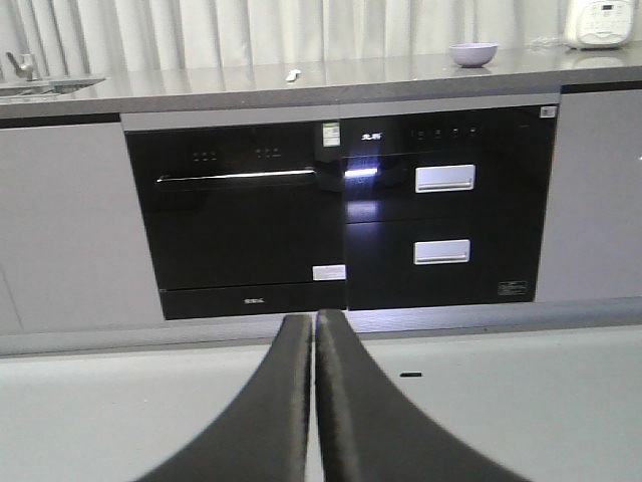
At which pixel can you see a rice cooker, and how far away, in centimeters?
(602,23), 157.2 centimeters

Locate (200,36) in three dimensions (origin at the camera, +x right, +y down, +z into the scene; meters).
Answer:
(-0.410, -0.691, 1.886)

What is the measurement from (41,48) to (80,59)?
0.140 metres

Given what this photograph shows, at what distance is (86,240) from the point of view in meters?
1.456

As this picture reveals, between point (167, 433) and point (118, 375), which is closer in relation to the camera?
point (167, 433)

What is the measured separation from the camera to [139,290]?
1530 mm

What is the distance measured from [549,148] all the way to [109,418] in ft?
4.580

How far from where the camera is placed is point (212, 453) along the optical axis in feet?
0.211

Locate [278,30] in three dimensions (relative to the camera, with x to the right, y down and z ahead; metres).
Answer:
(-0.112, -0.698, 1.841)

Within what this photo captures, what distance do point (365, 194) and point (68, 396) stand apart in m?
1.030

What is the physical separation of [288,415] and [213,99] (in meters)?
1.316

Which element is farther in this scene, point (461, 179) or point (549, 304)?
point (549, 304)

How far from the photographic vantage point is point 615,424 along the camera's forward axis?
1226 mm

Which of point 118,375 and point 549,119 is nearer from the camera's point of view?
point 549,119

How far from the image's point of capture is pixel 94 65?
1.871 meters

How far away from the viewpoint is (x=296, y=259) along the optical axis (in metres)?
1.539

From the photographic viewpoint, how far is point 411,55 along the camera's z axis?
6.038 feet

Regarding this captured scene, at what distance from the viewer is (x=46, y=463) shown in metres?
1.216

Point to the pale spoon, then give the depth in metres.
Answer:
(294,74), 1.471 metres

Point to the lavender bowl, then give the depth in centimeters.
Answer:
(474, 54), 137.5 centimeters
